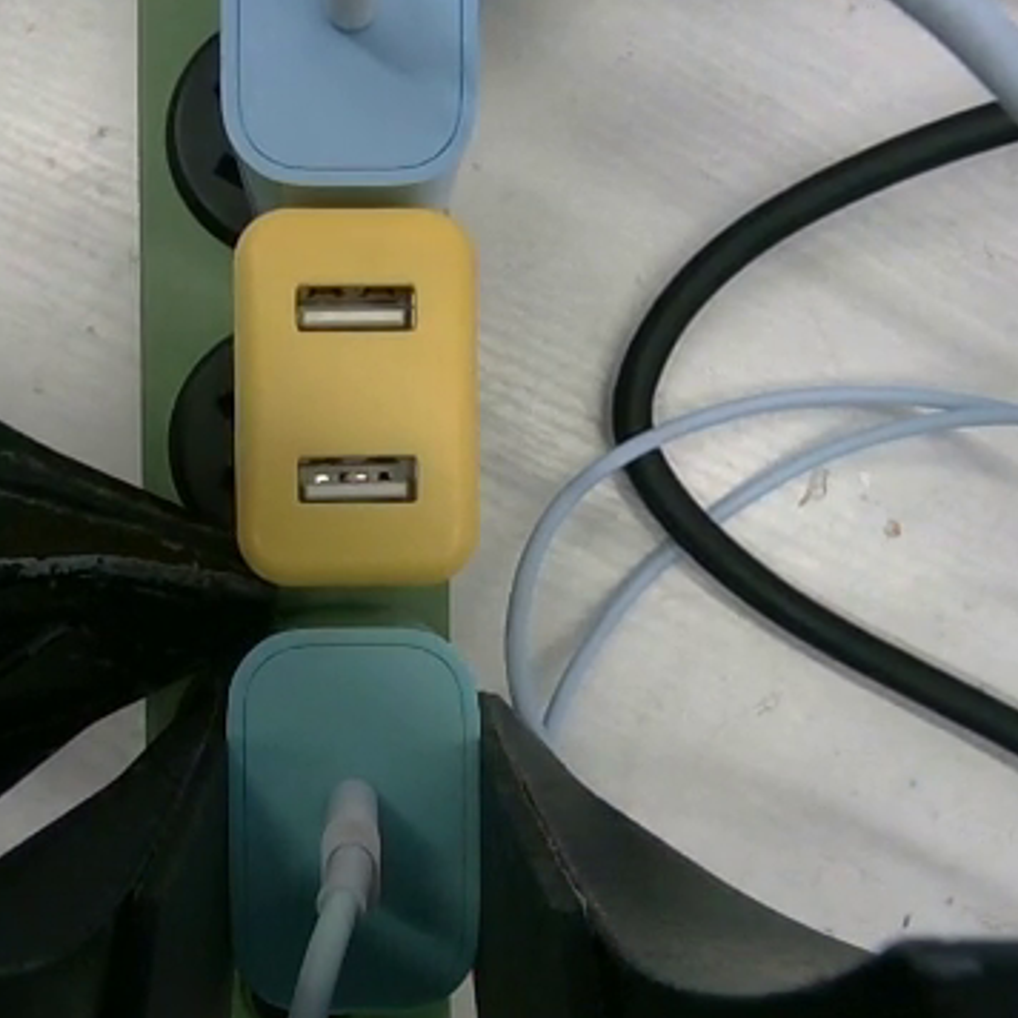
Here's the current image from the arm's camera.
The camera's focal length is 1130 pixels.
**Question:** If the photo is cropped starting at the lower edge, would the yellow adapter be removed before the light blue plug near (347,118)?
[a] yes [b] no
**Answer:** [a] yes

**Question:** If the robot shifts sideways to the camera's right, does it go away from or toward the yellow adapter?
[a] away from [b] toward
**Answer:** [a] away from

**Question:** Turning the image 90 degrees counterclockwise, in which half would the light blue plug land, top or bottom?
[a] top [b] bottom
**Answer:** [b] bottom

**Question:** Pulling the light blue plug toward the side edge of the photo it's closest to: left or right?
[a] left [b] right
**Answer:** [a] left

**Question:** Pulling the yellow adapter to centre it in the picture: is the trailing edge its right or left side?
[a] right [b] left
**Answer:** [b] left

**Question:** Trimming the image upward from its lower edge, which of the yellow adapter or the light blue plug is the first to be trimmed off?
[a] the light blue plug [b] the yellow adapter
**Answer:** [b] the yellow adapter

